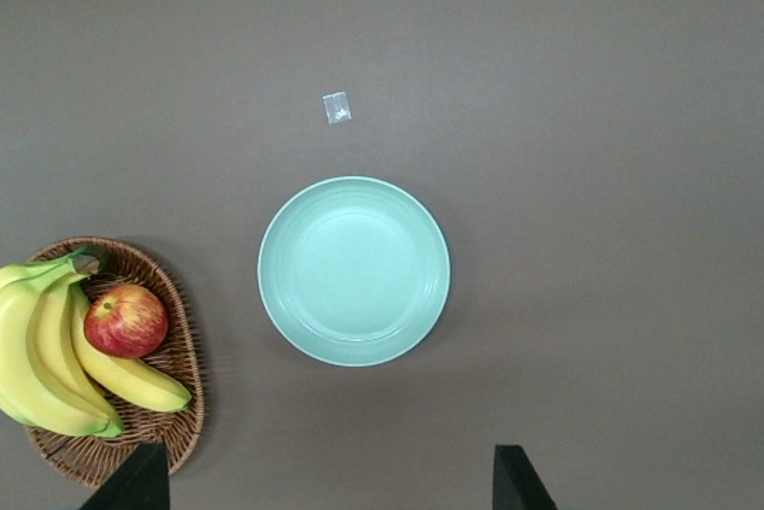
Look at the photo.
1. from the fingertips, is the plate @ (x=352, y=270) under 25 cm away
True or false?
false
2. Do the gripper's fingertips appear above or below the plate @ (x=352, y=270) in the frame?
below
